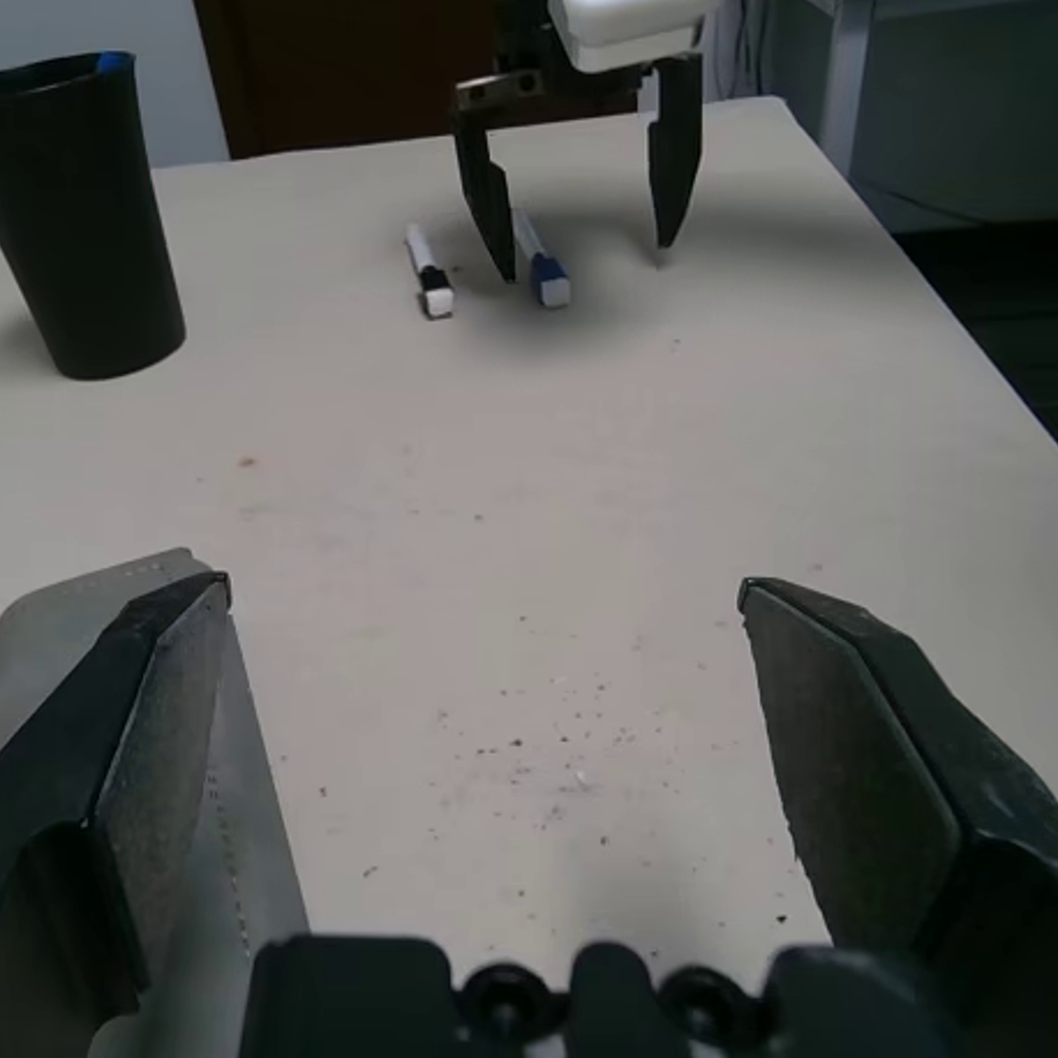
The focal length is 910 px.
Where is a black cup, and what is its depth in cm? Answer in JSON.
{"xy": [40, 135], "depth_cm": 31.9}
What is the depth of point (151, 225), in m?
0.370
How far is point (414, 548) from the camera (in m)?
0.259
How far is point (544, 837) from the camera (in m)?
0.179
